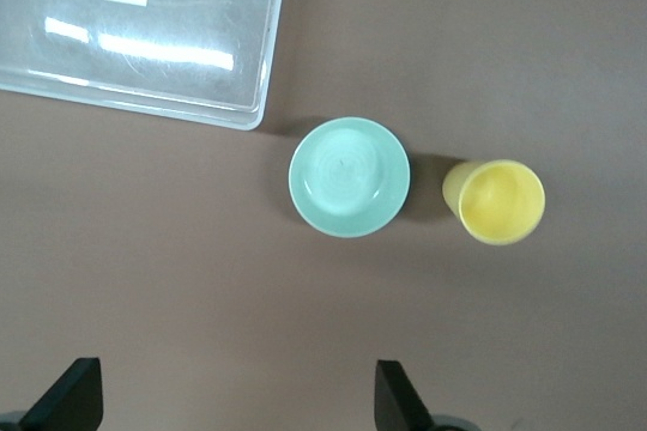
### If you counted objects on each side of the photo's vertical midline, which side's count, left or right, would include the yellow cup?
right

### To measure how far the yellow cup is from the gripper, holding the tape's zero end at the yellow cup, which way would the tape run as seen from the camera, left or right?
left

